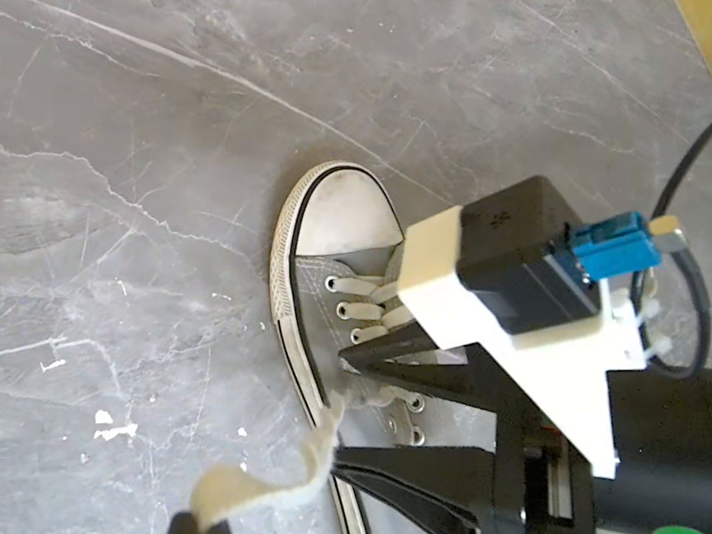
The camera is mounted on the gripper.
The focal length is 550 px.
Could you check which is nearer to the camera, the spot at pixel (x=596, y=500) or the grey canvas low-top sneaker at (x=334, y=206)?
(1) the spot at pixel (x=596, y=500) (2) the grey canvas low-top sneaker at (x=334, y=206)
1
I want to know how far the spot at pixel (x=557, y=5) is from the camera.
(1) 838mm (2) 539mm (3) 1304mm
2
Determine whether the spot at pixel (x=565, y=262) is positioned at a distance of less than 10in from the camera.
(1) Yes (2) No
1
